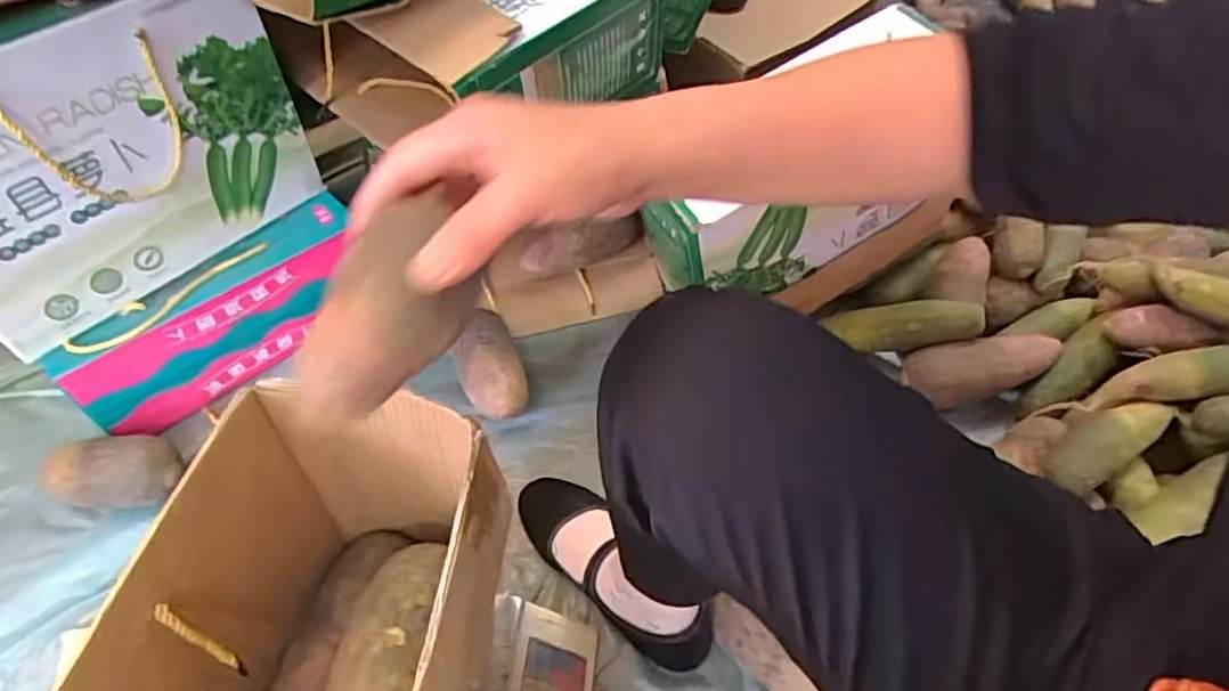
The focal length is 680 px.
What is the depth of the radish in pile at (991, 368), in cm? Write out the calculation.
Edge pixels: (900, 379), (1062, 351)
Real size: about 19.6 cm
Size in the image = sqrt((1062 - 900)^2 + (379 - 351)^2) = 164 px
Distance = focal length * real size / size in the image = 680 * 19.6 / 164 = 81.3 cm
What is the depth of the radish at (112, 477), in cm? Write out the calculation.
Edge pixels: (41, 472), (183, 472)
Real size: about 14.5 cm
Size in the image = 183 - 41 = 142 px
Distance = focal length * real size / size in the image = 680 * 14.5 / 142 = 69.4 cm
